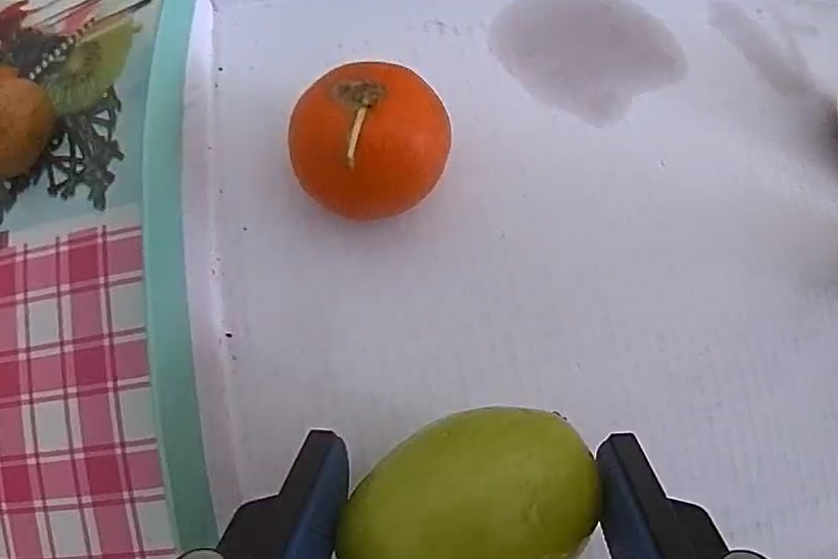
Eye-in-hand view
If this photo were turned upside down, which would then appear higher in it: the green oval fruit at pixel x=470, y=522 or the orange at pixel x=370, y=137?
the green oval fruit
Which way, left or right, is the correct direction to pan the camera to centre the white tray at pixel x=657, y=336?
right
